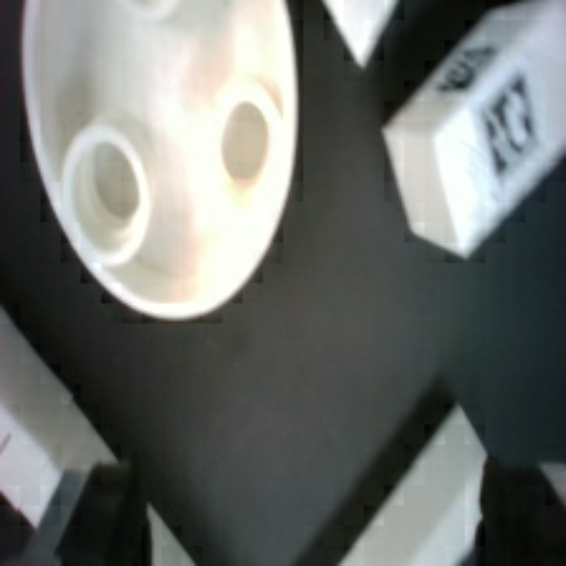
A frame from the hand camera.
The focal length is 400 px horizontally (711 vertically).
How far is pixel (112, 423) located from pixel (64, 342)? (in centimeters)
3.3 cm

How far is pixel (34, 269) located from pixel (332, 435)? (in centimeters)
16.1 cm

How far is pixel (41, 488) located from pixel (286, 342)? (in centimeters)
12.0 cm

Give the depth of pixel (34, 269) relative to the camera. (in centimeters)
19.0 cm

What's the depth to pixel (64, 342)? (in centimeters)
19.9 cm

